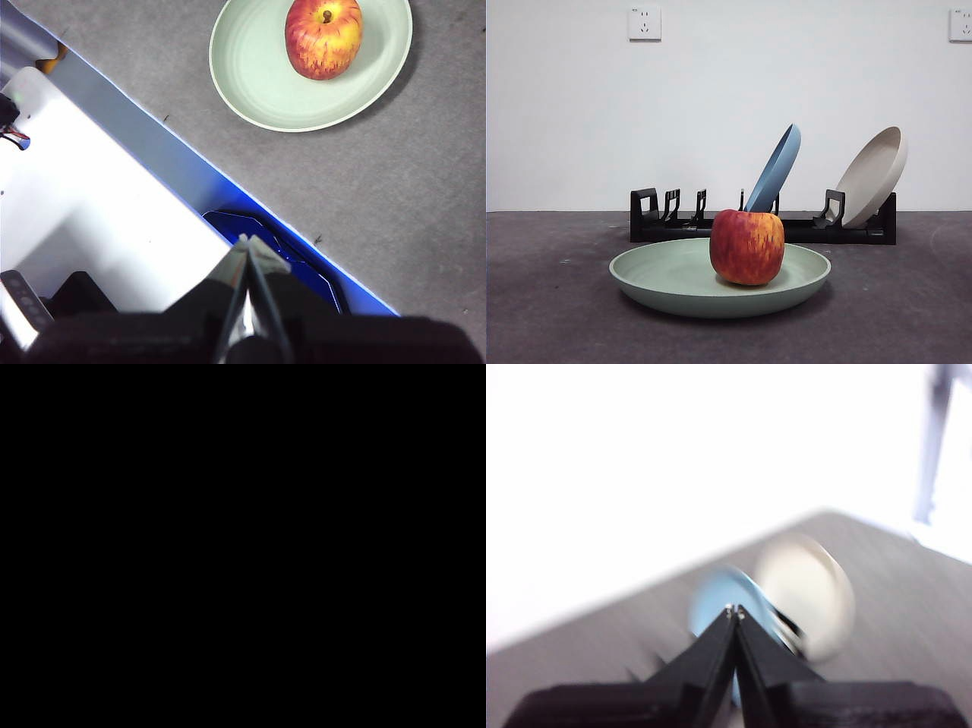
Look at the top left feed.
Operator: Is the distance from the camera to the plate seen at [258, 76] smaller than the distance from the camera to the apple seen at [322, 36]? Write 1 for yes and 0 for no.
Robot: 0
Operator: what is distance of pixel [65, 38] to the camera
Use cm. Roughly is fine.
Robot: The depth is 47 cm.
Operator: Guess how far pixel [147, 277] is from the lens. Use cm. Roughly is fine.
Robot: It's about 36 cm away.
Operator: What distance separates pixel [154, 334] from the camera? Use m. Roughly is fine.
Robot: Maybe 0.05 m.
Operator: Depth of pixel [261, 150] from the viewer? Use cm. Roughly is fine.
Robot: Somewhere near 35 cm.
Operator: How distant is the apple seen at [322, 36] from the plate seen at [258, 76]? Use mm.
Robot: They're about 100 mm apart.
